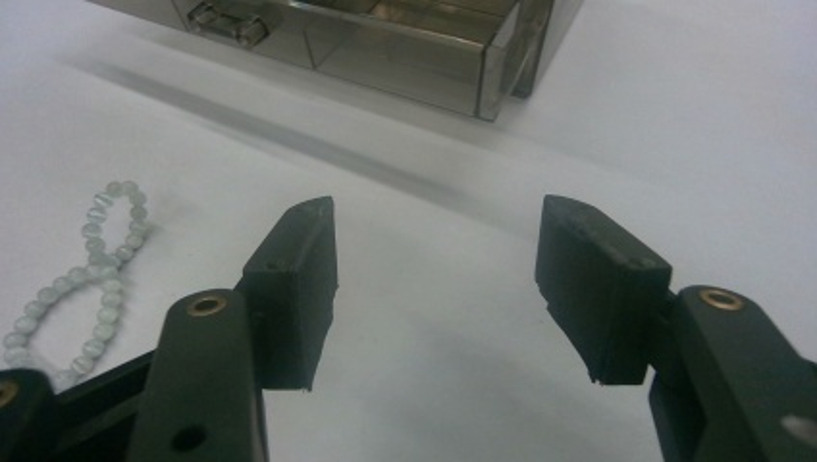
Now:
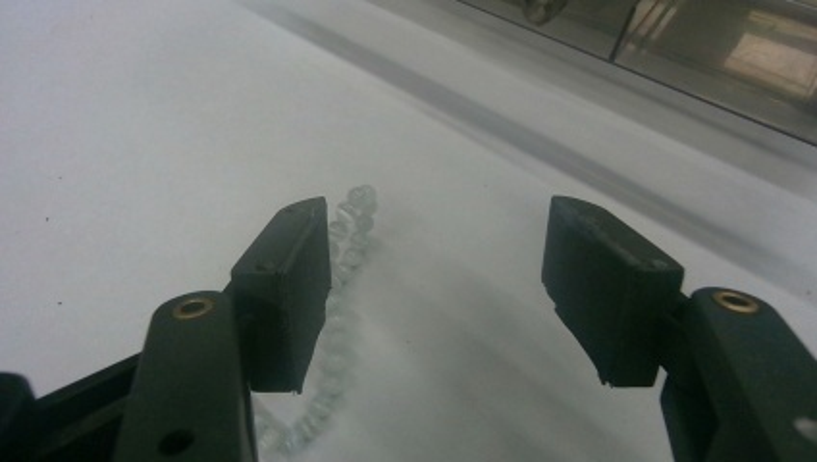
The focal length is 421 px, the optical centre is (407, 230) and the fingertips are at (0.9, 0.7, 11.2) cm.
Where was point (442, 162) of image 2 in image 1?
[219, 163]
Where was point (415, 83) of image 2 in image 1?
[207, 108]
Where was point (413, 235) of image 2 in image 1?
[190, 220]
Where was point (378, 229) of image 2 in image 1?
[154, 217]
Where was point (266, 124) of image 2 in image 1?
[77, 154]
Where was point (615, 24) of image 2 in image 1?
[302, 43]
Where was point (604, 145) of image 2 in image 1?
[350, 134]
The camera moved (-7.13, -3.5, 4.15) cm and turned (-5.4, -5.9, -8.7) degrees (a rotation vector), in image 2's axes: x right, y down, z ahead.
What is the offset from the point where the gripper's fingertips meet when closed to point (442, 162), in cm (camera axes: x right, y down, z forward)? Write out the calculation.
Match in image 1: (219, 163)
Lens distortion: small
Without the rotation = (219, 163) rotated by (5.4, 5.9, 8.7) degrees = (280, 101)
Parallax in x = 280 - 442 = -162 px
Pixels from centre = 280 - 407 = -127 px
Depth = (focal length × move right - pixels from centre × move ahead) / parallax = (421 × (-7.13) - (-127) × 4.15) / (-162) = (-3001.73 - (-527.05)) / (-162) = -2474.68 / (-162) = 15.3 cm
Right of the camera = (x - centre x) × depth / focal length = (442 - 407) × 15.3 / 421 = 1.3 cm
Down from the camera = (y - centre y) × depth / focal length = (162 - 230) × 15.3 / 421 = -2.5 cm
From the fingertips = (right, down, depth) - fingertips = (1.3, -2.5, 15.3) - (0.9, 0.7, 11.2) = (0.4, -3.2, 4.1) cm
Between the fingers? no
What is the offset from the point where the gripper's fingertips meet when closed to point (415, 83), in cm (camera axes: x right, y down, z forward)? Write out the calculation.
Match in image 1: (207, 108)
Lens distortion: small
Without the rotation = (207, 108) rotated by (5.4, 5.9, 8.7) degrees = (275, 44)
Parallax in x = 275 - 415 = -140 px
Pixels from centre = 275 - 407 = -132 px
Depth = (focal length × move right - pixels from centre × move ahead) / parallax = (421 × (-7.13) - (-132) × 4.15) / (-140) = (-3001.73 - (-547.8)) / (-140) = -2453.93 / (-140) = 17.5 cm
Right of the camera = (x - centre x) × depth / focal length = (415 - 407) × 17.5 / 421 = 0.3 cm
Down from the camera = (y - centre y) × depth / focal length = (83 - 230) × 17.5 / 421 = -6.1 cm
From the fingertips = (right, down, depth) - fingertips = (0.3, -6.1, 17.5) - (0.9, 0.7, 11.2) = (-0.6, -6.8, 6.3) cm
Between the fingers? no
